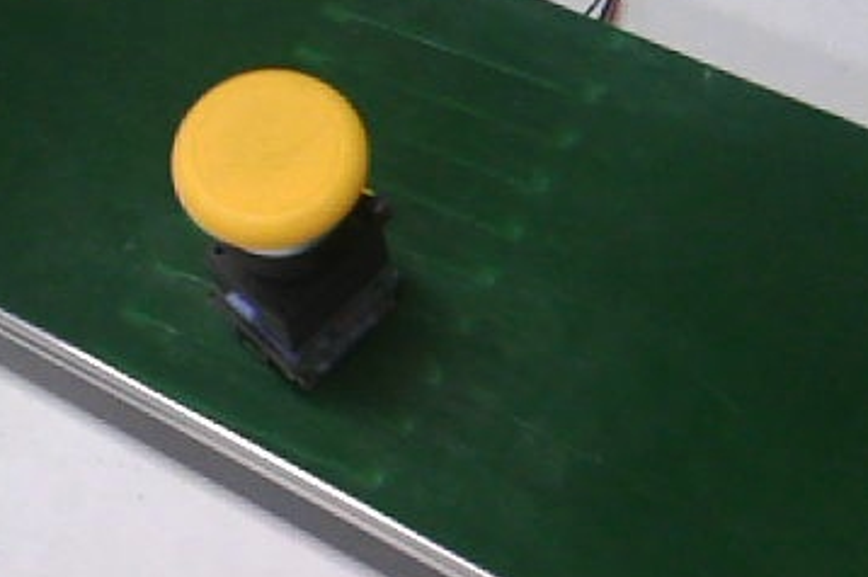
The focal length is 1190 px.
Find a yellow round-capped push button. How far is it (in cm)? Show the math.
Pixel: (270, 156)
Opposite edges: (173, 161), (367, 161)
Apparent span = 367 - 173 = 194 px
True span ≈ 3.6 cm
Distance = focal length * true span / apparent span = 1190 * 3.6 / 194 = 22.1 cm
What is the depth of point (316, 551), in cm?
34.3
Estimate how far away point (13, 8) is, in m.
0.333
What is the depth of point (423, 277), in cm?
29.4
